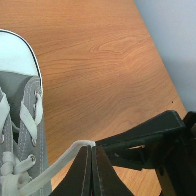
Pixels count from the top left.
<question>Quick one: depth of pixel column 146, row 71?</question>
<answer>44.6 cm</answer>
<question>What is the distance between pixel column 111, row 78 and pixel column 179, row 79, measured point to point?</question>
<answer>38.6 cm</answer>
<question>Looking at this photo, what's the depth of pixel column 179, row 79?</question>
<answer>60.1 cm</answer>
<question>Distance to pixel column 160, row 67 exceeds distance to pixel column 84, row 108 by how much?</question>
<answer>26.1 cm</answer>
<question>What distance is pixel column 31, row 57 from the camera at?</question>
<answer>17.5 cm</answer>
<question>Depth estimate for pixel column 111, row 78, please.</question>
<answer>32.9 cm</answer>
